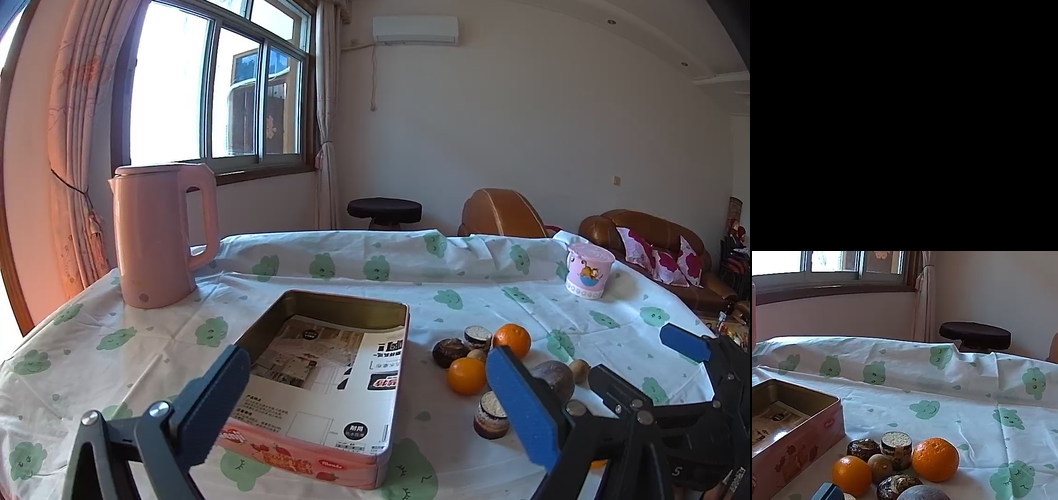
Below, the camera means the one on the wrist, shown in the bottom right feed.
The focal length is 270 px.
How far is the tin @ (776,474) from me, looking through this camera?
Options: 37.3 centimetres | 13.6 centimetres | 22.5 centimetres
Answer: 22.5 centimetres
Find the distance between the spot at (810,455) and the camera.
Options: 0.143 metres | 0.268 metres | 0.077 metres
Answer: 0.268 metres
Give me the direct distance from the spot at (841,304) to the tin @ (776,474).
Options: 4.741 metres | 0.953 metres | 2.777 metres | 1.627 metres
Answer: 1.627 metres
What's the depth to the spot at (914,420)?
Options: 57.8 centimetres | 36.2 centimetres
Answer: 36.2 centimetres
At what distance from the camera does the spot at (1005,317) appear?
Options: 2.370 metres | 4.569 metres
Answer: 2.370 metres
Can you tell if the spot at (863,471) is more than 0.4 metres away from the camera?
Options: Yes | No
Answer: No
